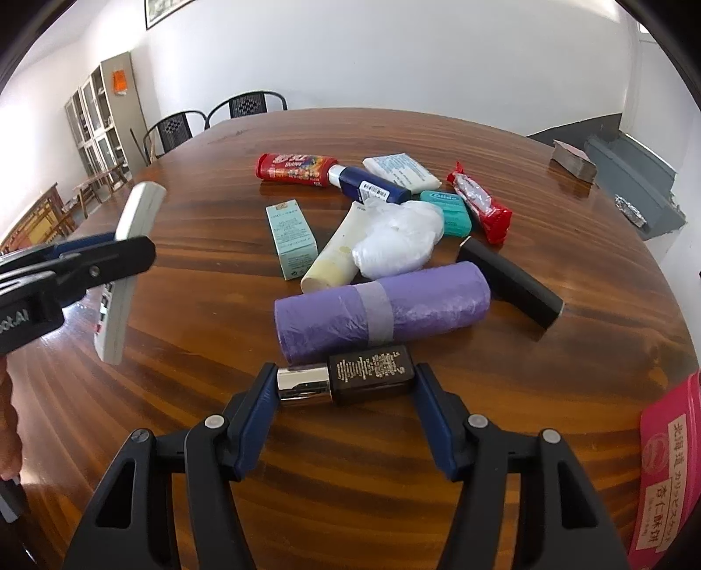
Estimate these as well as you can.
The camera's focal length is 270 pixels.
Between the point at (x=408, y=88) and the pale green carton located at (x=292, y=237), how far is it? Round it.
around 173 centimetres
What's the depth to the cream tube located at (x=335, y=254)? Round it.
around 15 centimetres
the depth at the pale green carton located at (x=292, y=237)? Round it.
around 17 centimetres
Compute the depth of the red candy tube located at (x=298, y=169) in camera coordinates. Round it.
around 25 centimetres
Please verify whether the lens is less than 7.4 centimetres from the small dark brown bottle located at (x=373, y=373).
no
How far away from the viewer does the point at (x=406, y=247) sit? Round it.
around 14 centimetres
distance camera the point at (x=461, y=381)
Round it.
around 12 centimetres
What's the spatial distance between the cream tube located at (x=335, y=254) and the red candy tube located at (x=298, y=169)? Round it.
around 14 centimetres
